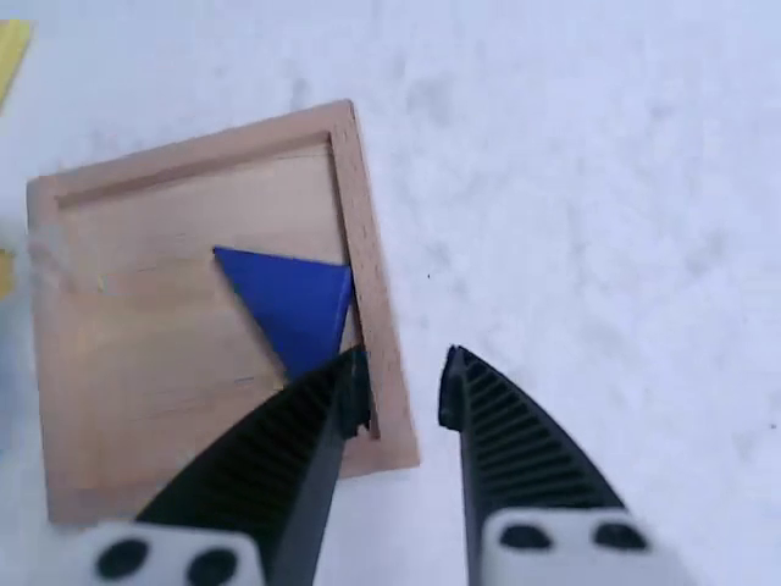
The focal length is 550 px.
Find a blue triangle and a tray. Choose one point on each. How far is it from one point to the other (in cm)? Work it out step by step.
Blue triangle: pixel (287, 300), depth ≈ 17.7 cm
Tray: pixel (365, 244), depth ≈ 17.6 cm
Offset across the image ≈ 3.1 cm
Depth offset = 17.7 - 17.6 = 0.1 cm
Straight-line distance = √(offset across the image² + depth offset²) = √(3.1² + 0.1²) = 3.1 cm
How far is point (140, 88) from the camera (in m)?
0.209
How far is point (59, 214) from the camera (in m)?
0.197
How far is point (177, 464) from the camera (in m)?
0.178
